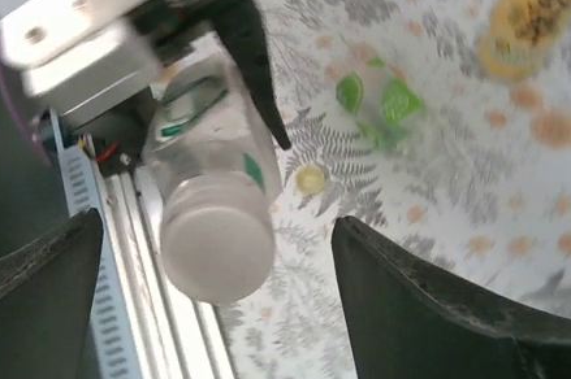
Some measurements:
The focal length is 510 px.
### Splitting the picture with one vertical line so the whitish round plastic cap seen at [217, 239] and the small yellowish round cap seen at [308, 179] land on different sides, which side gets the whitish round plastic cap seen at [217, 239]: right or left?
left

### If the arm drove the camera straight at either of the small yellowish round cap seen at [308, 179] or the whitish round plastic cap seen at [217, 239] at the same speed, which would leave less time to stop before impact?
the whitish round plastic cap

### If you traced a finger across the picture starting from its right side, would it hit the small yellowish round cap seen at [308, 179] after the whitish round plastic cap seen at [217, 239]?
no

